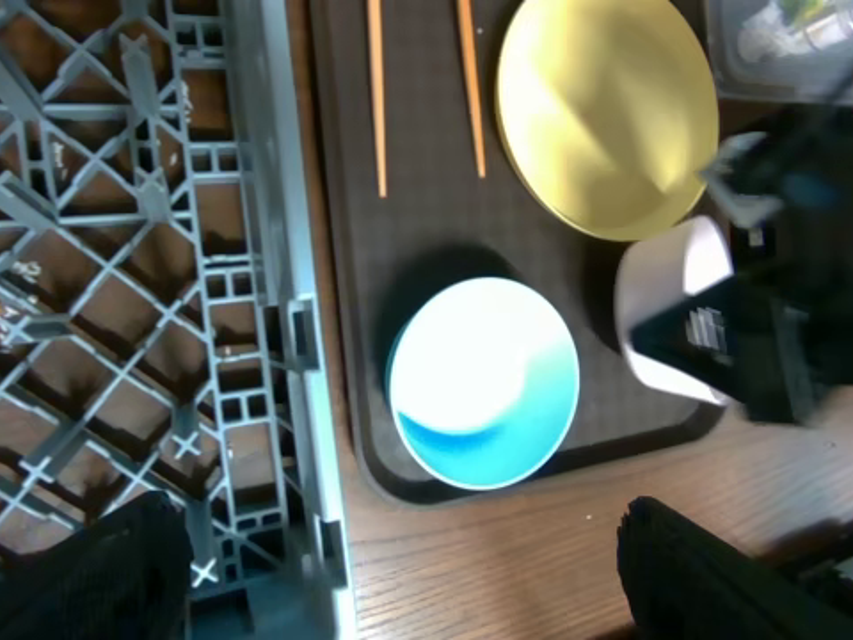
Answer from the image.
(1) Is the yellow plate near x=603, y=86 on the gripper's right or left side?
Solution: Going by the photo, right.
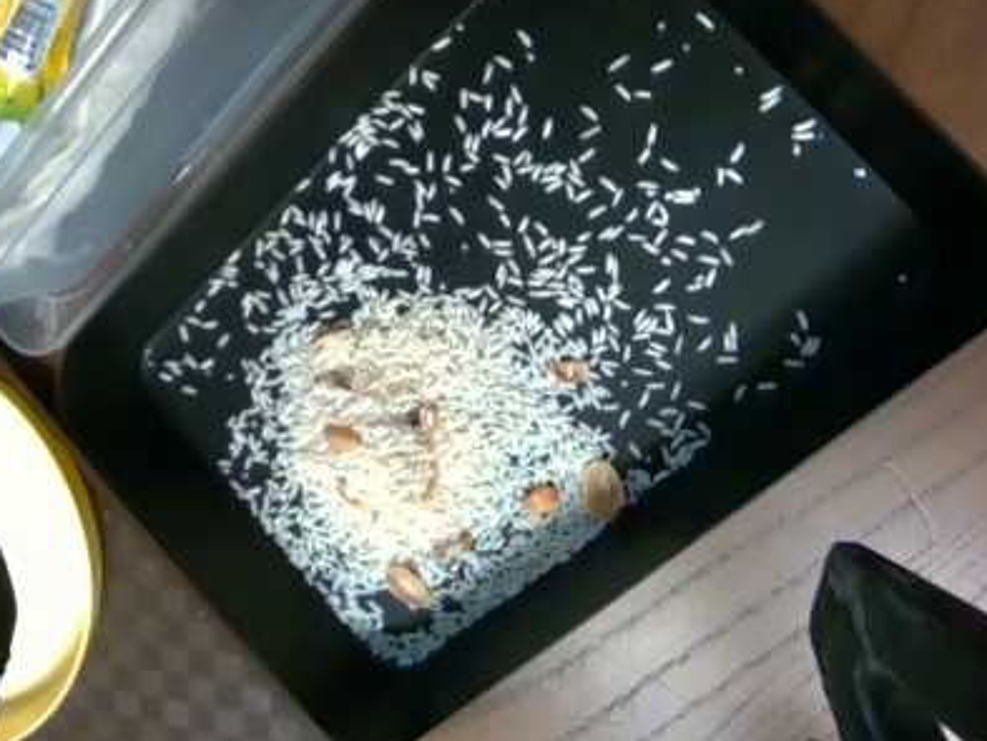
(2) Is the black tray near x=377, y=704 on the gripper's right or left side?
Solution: Going by the photo, left.
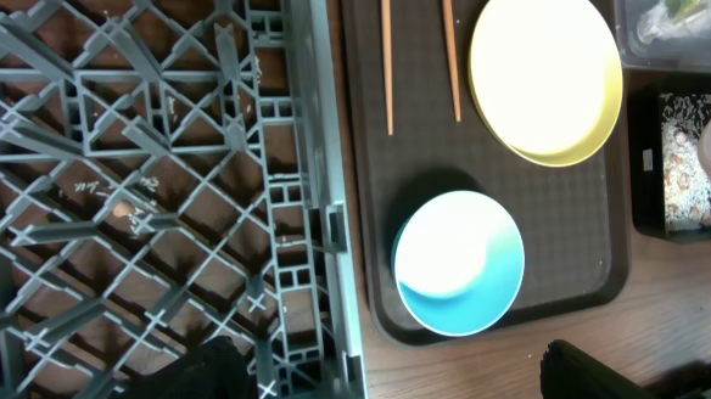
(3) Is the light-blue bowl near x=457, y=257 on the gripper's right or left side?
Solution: Going by the photo, right.
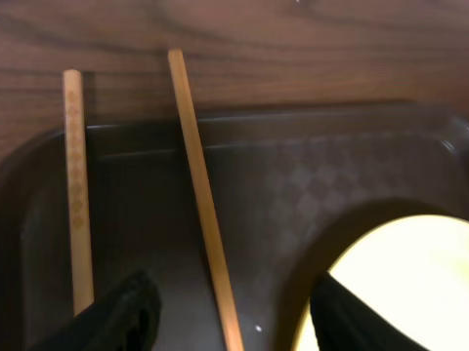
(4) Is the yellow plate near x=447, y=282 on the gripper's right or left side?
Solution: Going by the photo, right.
